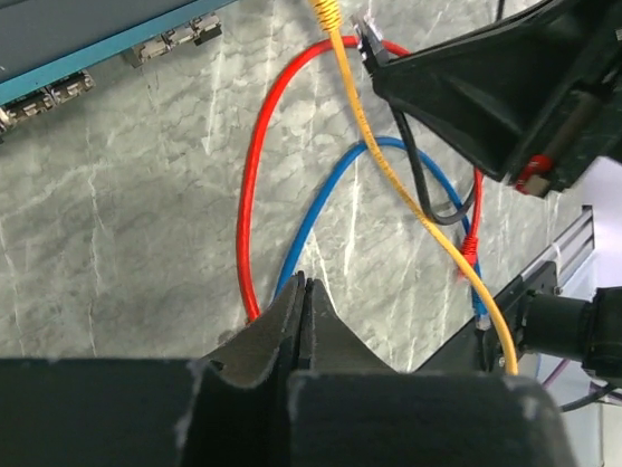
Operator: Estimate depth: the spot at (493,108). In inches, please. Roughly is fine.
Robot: 7in
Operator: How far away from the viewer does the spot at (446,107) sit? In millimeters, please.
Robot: 203mm
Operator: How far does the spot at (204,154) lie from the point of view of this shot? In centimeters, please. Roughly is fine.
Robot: 21cm
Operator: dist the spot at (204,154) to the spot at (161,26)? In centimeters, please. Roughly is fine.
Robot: 7cm
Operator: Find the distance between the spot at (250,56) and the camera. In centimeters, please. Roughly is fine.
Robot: 22cm
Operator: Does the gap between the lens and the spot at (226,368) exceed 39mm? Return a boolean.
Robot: True
